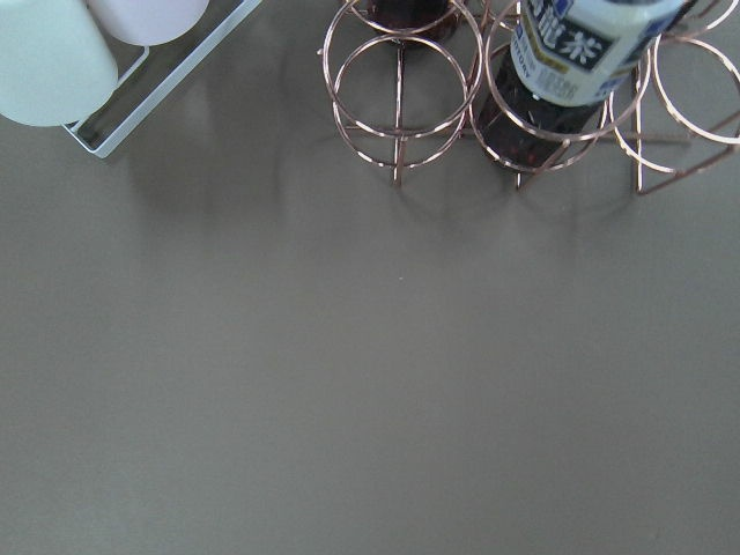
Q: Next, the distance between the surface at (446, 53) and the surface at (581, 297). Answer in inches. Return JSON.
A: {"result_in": 8.2}
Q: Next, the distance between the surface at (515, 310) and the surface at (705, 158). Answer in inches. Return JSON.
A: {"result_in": 7.2}
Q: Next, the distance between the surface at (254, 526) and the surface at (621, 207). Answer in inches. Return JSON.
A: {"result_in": 14.2}
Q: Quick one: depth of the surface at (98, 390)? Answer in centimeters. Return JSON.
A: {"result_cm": 40.4}
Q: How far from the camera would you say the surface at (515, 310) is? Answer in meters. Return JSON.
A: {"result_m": 0.400}
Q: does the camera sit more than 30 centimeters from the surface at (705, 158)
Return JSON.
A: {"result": true}
